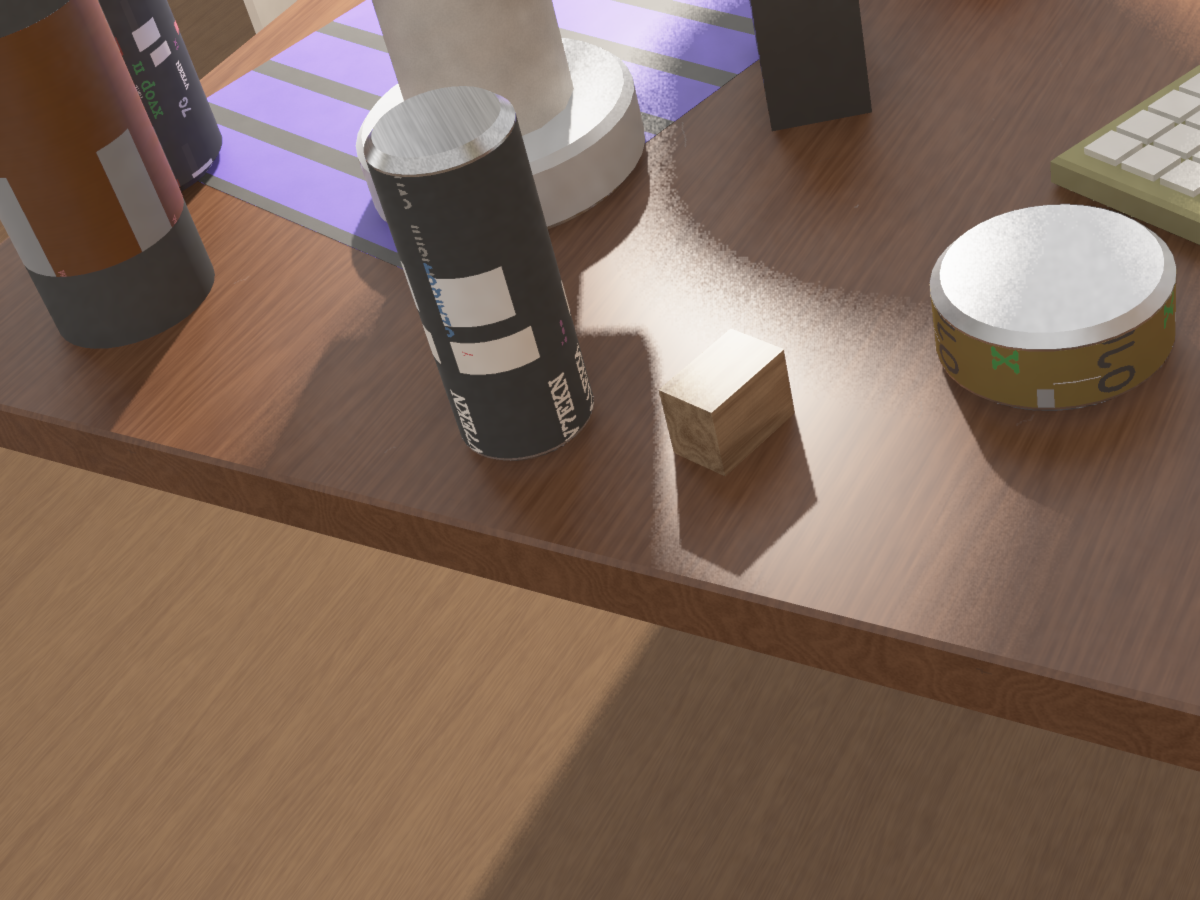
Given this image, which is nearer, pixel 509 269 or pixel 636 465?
pixel 509 269

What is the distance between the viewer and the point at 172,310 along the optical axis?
2.468 feet

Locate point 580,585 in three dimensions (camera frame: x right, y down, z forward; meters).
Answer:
(-0.007, 0.048, 0.600)

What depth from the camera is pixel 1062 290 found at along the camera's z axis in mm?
585

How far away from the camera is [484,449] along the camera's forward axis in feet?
2.06

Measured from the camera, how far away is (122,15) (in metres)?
0.79

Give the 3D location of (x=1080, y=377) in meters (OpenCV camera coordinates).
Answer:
(0.165, -0.025, 0.576)

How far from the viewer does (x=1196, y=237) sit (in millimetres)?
641

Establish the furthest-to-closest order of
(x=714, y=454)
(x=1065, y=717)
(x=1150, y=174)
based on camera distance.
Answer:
(x=1150, y=174) > (x=714, y=454) > (x=1065, y=717)

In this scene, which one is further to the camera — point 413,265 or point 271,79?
point 271,79

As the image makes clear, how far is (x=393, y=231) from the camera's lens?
22.70 inches

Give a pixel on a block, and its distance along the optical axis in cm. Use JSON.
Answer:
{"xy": [727, 401], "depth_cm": 58.7}

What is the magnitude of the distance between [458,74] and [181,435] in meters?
0.19

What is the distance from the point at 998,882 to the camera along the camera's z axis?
4.129 ft

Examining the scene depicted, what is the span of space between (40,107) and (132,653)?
3.469 ft

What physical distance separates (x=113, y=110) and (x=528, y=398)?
0.767ft

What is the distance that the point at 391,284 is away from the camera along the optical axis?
0.74m

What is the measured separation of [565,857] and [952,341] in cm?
86.1
